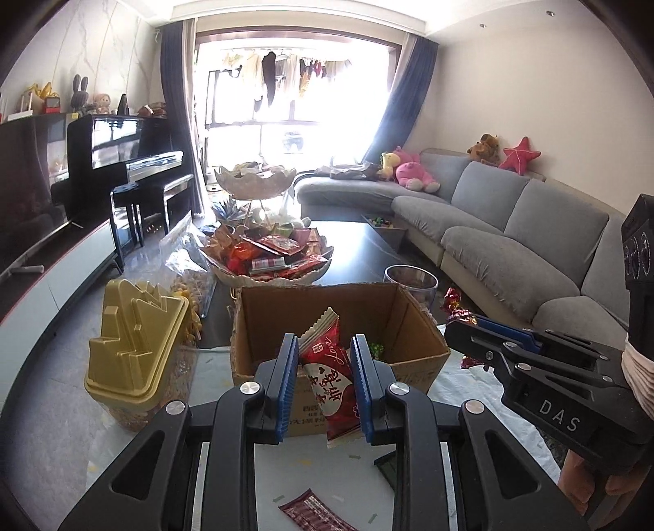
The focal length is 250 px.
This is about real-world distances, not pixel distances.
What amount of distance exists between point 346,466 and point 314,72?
3612 mm

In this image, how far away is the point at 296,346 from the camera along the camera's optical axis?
112 millimetres

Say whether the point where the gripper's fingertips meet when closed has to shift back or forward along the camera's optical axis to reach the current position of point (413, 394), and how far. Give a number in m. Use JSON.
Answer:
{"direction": "back", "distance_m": 0.058}

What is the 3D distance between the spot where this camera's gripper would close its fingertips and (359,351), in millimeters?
32

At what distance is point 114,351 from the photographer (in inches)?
7.71

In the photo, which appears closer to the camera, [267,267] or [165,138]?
[267,267]

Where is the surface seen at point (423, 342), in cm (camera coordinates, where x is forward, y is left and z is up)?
(30.0, -12.8, -8.4)

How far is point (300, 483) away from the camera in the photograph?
0.747ft

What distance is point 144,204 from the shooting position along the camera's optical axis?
156.3cm

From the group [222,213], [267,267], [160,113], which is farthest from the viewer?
[160,113]

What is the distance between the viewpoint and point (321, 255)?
52.3cm

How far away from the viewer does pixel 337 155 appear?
3.423 metres

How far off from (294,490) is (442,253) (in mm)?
1341

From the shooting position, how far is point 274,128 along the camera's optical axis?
3.526 m

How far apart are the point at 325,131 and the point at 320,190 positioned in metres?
2.546

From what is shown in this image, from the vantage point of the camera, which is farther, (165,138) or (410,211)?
(165,138)

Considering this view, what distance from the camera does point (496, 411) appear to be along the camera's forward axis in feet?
1.014

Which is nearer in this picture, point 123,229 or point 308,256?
point 308,256

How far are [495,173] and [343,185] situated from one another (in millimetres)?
1214

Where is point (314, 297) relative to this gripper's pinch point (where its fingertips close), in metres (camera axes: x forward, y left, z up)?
(0.209, 0.012, 0.009)

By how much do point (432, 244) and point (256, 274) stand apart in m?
1.215

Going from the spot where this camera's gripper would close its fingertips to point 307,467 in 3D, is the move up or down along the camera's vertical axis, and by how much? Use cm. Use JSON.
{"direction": "down", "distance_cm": 20.1}

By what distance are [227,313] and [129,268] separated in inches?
57.16

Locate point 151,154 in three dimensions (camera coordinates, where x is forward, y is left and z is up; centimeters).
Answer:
(181.0, 168.0, 120.6)

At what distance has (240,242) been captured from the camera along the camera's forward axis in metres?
0.518

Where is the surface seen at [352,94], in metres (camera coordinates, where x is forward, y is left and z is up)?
(2.677, -0.379, 2.437)

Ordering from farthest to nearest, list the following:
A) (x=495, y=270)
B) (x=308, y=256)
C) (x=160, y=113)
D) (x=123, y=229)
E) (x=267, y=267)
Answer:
(x=160, y=113) > (x=123, y=229) > (x=495, y=270) > (x=308, y=256) > (x=267, y=267)
